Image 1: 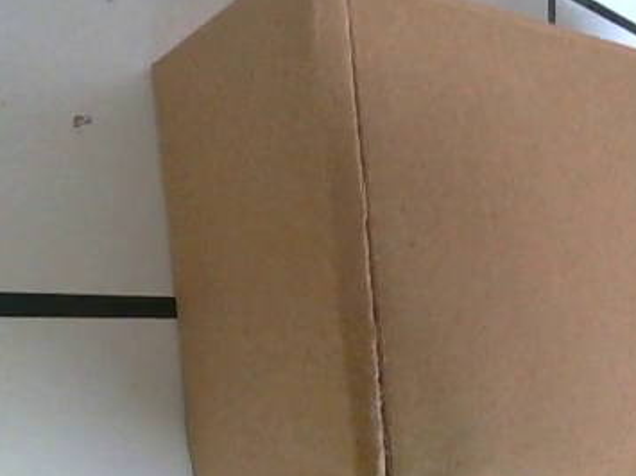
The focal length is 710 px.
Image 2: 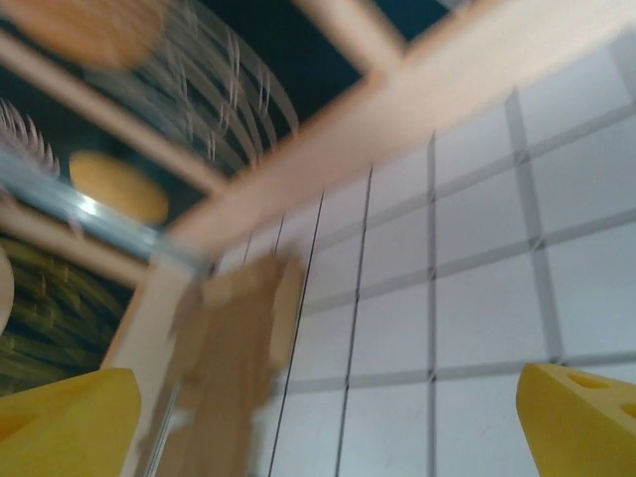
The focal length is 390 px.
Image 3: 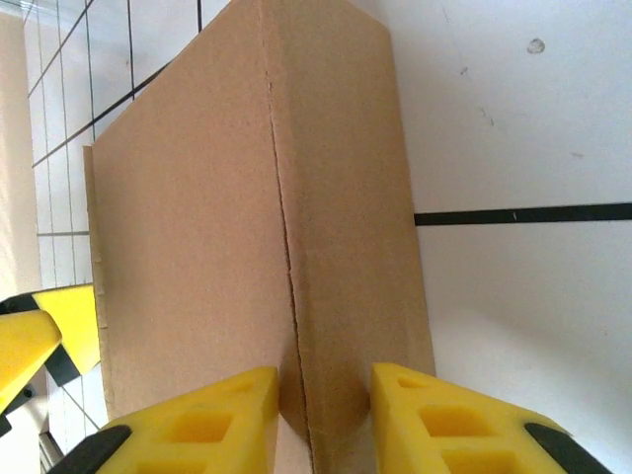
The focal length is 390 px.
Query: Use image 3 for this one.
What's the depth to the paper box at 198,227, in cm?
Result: Approx. 11.9cm
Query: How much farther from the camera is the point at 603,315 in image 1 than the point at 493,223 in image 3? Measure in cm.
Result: 2.8cm
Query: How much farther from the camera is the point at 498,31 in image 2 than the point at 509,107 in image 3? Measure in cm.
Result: 27.5cm
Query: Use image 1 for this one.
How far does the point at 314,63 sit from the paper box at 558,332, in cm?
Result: Approx. 6.4cm
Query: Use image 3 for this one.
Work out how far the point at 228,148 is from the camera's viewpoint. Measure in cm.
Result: Approx. 10.4cm
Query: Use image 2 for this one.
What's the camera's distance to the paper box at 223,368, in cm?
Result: Approx. 59.9cm
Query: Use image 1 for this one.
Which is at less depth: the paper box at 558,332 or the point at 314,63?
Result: The point at 314,63
